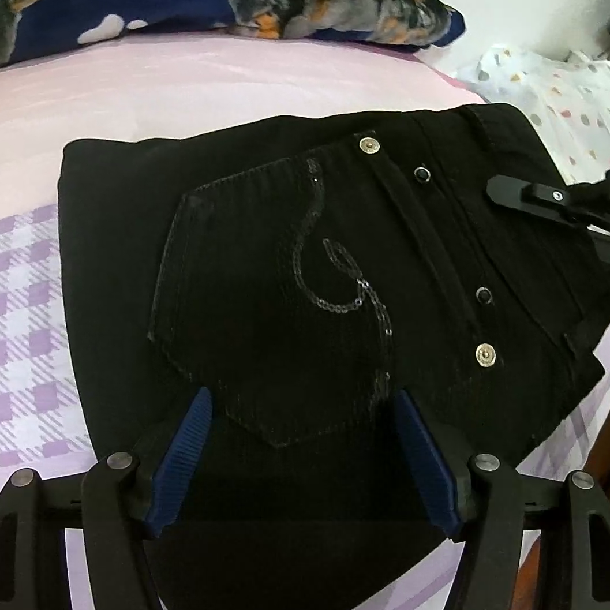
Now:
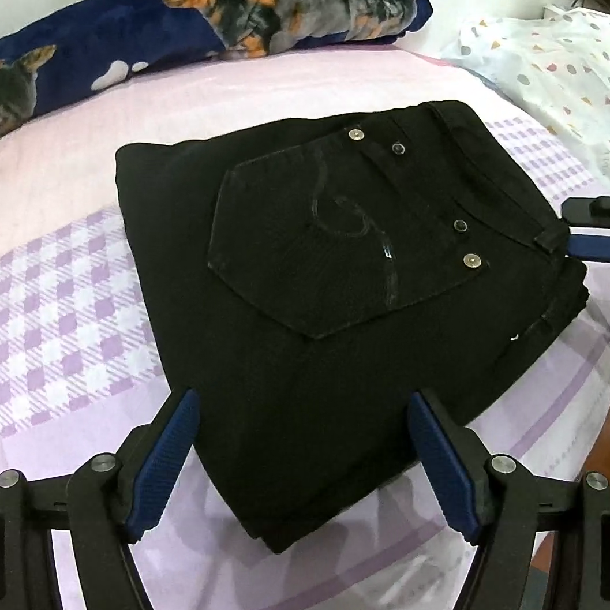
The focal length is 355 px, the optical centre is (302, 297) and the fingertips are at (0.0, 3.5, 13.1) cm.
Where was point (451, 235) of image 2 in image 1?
[470, 309]
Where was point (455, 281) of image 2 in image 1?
[458, 381]
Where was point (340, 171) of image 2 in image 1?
[341, 205]
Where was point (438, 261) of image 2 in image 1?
[445, 349]
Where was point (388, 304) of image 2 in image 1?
[371, 408]
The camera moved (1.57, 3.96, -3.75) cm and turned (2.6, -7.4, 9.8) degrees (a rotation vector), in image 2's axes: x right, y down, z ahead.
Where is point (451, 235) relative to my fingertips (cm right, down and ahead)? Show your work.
Match in image 1: (470, 309)
Lens distortion: large, but it mostly cancels out here
Corrected for the turn = (470, 309) rotated by (-2.6, 7.4, -9.8) degrees = (531, 292)
Parallax in x = 531 - 451 = 80 px
Pixels from centre = 531 - 302 = 229 px
Depth = (focal length * move right - pixels from centre * move ahead) / parallax = (355 * 1.57 - 229 * (-3.75)) / 80 = (557.35 - (-858.75)) / 80 = 1416.1 / 80 = 17.7 cm
Right of the camera: about 8.0 cm
Down from the camera: about -3.3 cm
From the fingertips = (right, down, depth) - fingertips = (8.0, -3.3, 17.7) - (0.0, 3.5, 13.1) = (8.0, -6.8, 4.6) cm
Would closing now pinch that exact spot? no
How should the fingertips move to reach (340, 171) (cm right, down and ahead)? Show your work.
Match in image 1: (341, 205)
Lens distortion: too large to triangulate
Depth by eye: about 18.8 cm
Right of the camera: about 2.1 cm
Down from the camera: about -7.0 cm
From the fingertips = (right, down, depth) - fingertips = (2.1, -7.0, 18.8) - (0.0, 3.5, 13.1) = (2.1, -10.5, 5.7) cm
Would closing now pinch that exact spot? no
